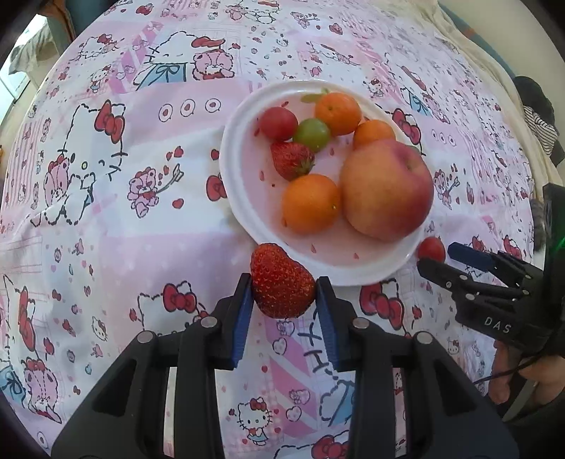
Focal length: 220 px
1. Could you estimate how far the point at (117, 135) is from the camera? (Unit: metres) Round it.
0.14
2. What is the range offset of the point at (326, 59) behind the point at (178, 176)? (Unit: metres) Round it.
0.07
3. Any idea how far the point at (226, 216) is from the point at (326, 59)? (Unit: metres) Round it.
0.24
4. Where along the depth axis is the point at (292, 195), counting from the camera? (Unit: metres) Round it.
0.15
